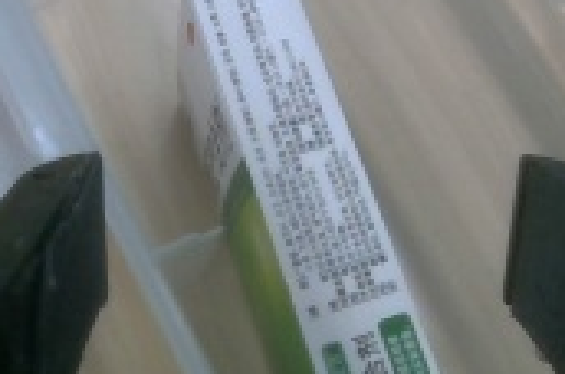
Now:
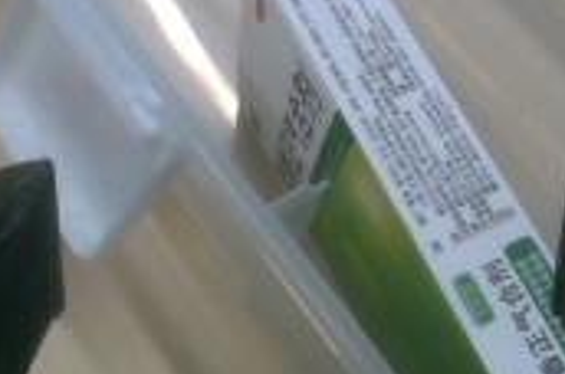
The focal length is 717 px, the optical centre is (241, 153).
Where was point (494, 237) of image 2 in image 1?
[371, 310]
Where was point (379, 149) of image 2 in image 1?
[275, 204]
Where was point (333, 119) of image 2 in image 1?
[238, 164]
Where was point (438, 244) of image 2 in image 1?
[315, 310]
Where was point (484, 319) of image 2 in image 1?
out of view
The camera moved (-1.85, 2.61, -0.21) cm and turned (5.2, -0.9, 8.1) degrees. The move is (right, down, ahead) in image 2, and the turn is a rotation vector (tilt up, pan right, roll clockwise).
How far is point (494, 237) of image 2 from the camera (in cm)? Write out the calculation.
In image 1: (371, 310)
Lens distortion: small
Without the rotation = (371, 310) rotated by (-5.2, 0.9, -8.1) degrees = (412, 359)
Disparity in y = 359 - 237 = 122 px
Pixels from centre = 359 - 153 = 206 px
Depth = (focal length * move down - pixels from centre * move ahead) / disparity = (717 * 2.61 - 206 * (-0.21)) / 122 = (1871.37 - (-43.26)) / 122 = 1914.63 / 122 = 15.7 cm
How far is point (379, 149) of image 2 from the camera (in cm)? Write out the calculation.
In image 1: (275, 204)
Lens distortion: small
Without the rotation = (275, 204) rotated by (-5.2, 0.9, -8.1) degrees = (298, 264)
Disparity in y = 264 - 149 = 115 px
Pixels from centre = 264 - 153 = 111 px
Depth = (focal length * move down - pixels from centre * move ahead) / disparity = (717 * 2.61 - 111 * (-0.21)) / 115 = (1871.37 - (-23.31)) / 115 = 1894.68 / 115 = 16.5 cm
